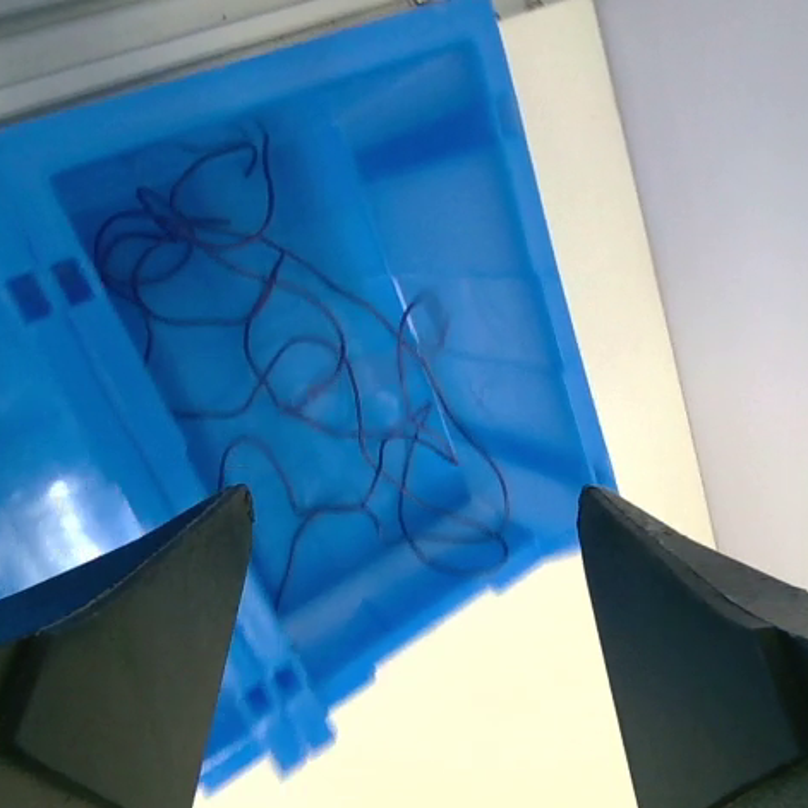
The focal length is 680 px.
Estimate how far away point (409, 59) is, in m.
0.20
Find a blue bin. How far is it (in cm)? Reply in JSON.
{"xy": [266, 273], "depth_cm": 30.0}
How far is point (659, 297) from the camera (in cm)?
42.5
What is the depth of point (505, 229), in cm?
23.9
